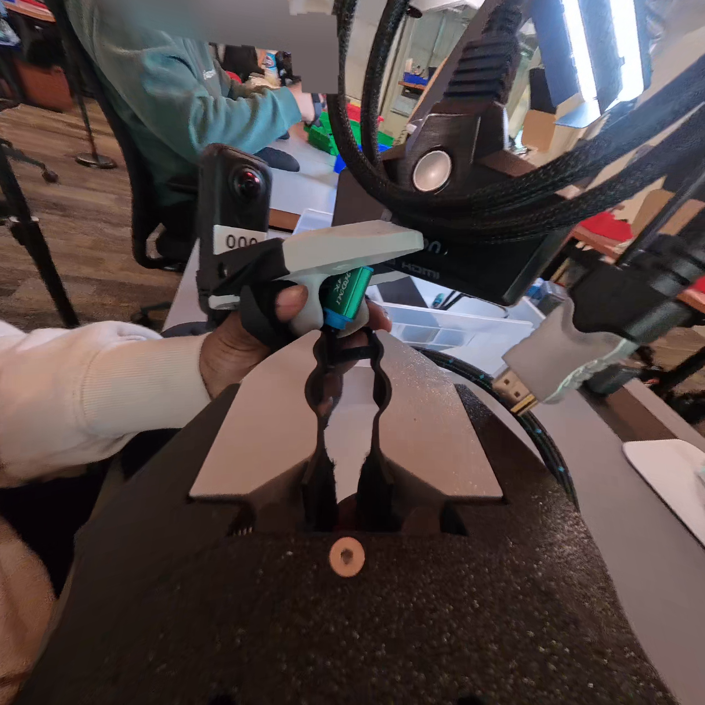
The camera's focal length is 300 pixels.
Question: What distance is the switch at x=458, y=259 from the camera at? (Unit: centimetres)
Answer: Approximately 10.6 centimetres.

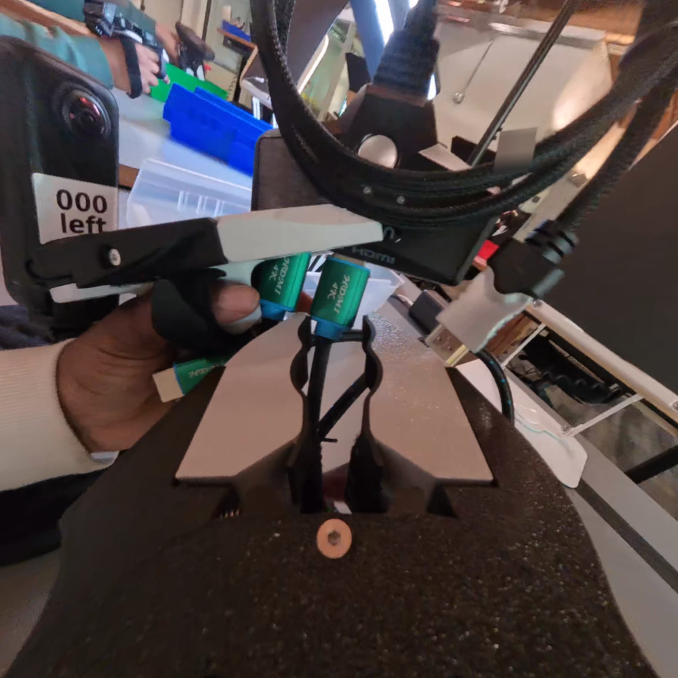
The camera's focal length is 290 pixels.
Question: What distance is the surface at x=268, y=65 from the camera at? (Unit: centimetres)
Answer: Approximately 8.8 centimetres.

